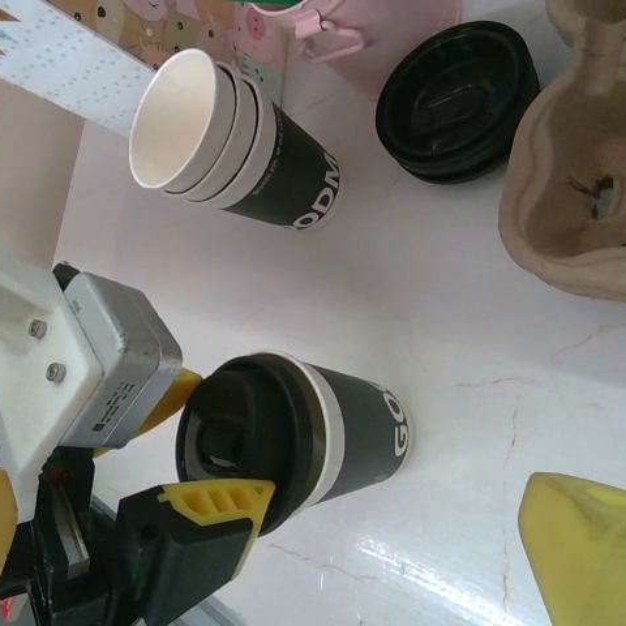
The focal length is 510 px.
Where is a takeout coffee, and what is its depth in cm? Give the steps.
Pixel: (355, 423)
Opposite edges: (203, 382), (364, 487)
Span in pixels = √((364 − 203)² + (487 − 382)²) = 192 px
Physical span ≈ 10.7 cm
Distance from the camera = focal length × physical span / span in pixels = 510 × 10.7 / 192 = 28.4 cm
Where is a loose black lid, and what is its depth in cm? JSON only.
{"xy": [457, 99], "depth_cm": 30.9}
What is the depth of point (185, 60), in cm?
31.3
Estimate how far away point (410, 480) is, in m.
0.317
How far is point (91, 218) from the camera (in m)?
0.682
